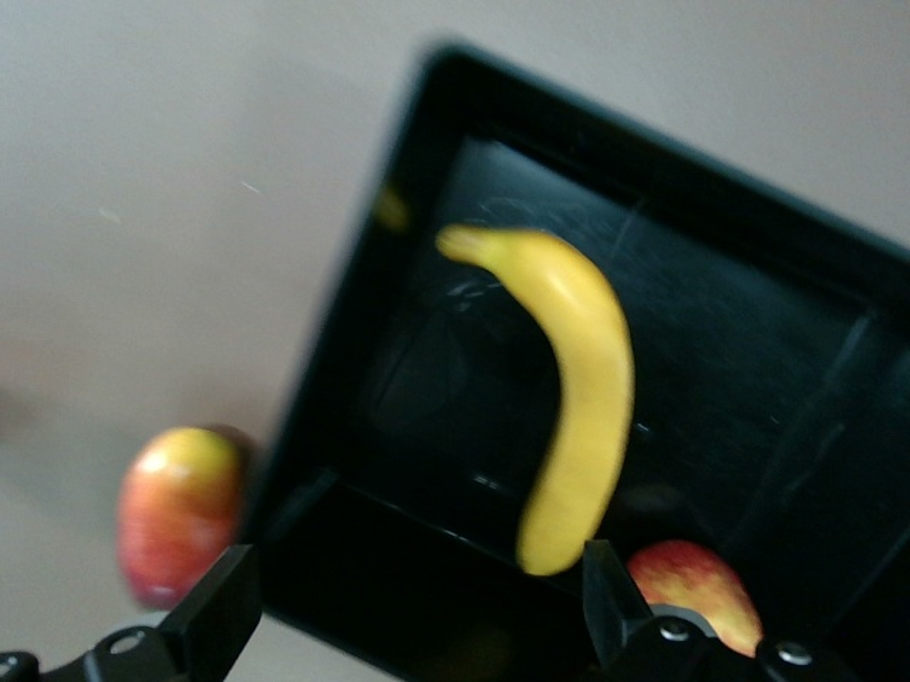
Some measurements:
Where should a highlight box go to cover the apple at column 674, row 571, right or left?
[A] left
[B] right
-> B
Printing this photo line by line beginning at the top, would the banana start printing earlier than the apple?
[A] no
[B] yes
-> B
If your eyes travel up the frame, which of the apple or the banana is the final one they meet?
[A] the banana
[B] the apple
-> A
